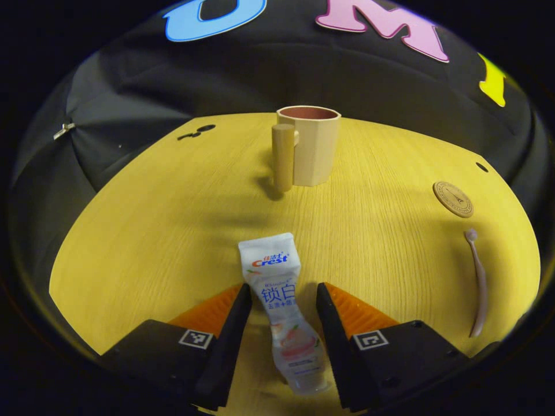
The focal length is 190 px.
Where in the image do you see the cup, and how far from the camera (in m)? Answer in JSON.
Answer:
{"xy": [310, 144], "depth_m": 0.189}

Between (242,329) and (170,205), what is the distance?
7.78 inches

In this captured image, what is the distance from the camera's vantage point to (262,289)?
0.126 metres

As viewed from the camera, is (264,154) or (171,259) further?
(264,154)

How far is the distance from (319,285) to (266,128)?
1.259ft

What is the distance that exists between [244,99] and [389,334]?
0.596 m

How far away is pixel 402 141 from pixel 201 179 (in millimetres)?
448

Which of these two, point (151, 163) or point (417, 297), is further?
point (151, 163)

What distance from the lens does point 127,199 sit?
23.9 centimetres

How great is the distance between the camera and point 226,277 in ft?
0.495

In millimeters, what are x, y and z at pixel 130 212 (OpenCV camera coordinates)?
(-224, 7, 217)

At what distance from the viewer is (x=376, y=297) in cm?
12.7

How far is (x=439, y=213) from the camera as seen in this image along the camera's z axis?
0.190m

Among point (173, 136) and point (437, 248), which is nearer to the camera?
point (437, 248)

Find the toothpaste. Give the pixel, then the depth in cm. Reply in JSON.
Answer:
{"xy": [280, 306], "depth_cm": 11.6}

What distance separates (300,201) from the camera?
21.8cm

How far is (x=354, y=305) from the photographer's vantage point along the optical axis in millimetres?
98

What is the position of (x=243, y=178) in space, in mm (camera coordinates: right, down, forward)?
(-48, -47, 255)

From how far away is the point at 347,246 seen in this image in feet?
0.555

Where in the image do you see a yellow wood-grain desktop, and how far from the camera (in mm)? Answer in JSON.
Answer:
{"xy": [158, 231], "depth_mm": 191}
